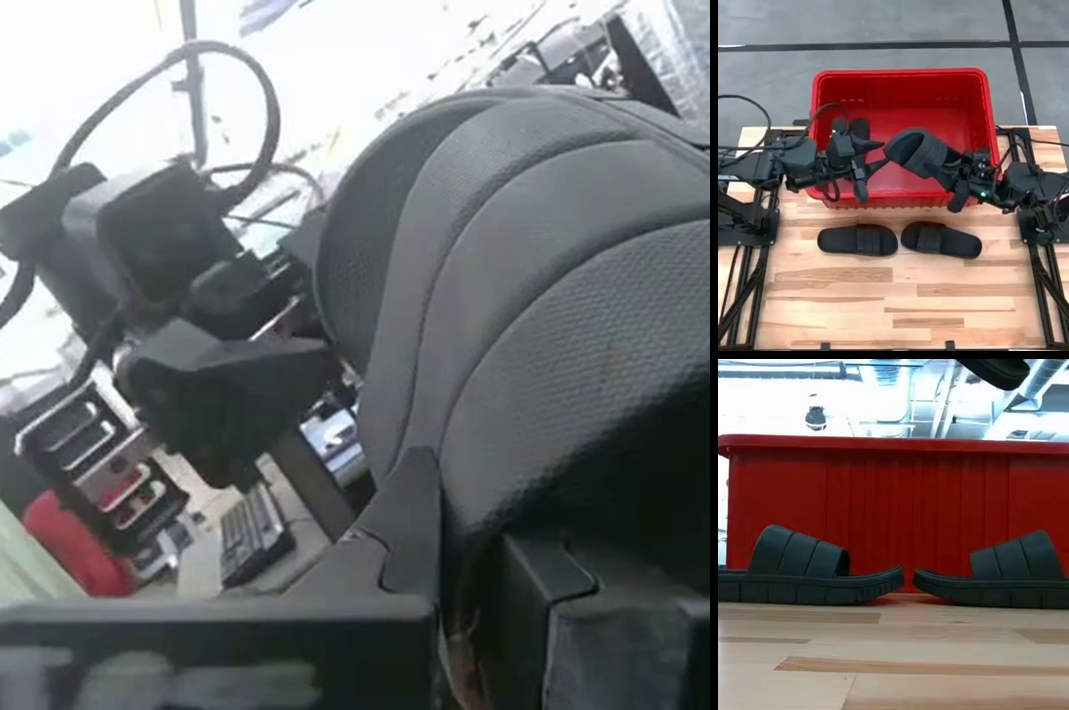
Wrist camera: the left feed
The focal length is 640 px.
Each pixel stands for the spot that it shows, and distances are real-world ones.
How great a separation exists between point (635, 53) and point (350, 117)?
3348 mm

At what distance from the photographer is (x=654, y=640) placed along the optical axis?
41mm

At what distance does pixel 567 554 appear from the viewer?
0.07 m

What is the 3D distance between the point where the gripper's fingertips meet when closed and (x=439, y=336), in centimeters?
2.3

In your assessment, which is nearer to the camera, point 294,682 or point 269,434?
point 294,682

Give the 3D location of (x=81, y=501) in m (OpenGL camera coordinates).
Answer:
(-0.093, -0.050, -0.221)

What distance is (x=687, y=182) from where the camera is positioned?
0.10 meters

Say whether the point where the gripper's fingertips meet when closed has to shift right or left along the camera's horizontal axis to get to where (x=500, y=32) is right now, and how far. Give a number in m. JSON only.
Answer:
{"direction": "right", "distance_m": 1.076}

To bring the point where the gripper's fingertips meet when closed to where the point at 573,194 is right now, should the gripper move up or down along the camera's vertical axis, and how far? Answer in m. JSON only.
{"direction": "up", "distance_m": 0.045}

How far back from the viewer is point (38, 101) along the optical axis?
3.76 metres

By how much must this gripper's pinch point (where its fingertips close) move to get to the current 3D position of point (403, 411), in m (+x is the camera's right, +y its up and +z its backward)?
(-0.007, 0.009, -0.013)

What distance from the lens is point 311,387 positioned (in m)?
0.21

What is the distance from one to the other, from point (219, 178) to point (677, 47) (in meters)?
6.66

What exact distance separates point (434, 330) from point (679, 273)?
43mm

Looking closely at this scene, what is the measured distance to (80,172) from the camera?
0.30 m

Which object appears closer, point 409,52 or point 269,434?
point 269,434

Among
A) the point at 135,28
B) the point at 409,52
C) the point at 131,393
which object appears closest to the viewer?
the point at 131,393

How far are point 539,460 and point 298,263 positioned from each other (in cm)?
20.0

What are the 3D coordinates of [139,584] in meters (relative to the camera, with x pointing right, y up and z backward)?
(-1.072, -1.146, -3.230)

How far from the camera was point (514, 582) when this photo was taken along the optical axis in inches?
2.73

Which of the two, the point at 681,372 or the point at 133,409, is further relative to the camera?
the point at 133,409

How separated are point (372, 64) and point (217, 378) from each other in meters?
4.58

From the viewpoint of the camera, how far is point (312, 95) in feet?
13.86

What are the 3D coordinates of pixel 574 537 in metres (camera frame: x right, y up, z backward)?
(0.025, -0.021, -0.070)

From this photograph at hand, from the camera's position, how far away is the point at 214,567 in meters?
1.26

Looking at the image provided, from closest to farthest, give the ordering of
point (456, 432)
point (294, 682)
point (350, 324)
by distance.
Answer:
point (294, 682)
point (456, 432)
point (350, 324)

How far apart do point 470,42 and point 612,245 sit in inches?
203.20
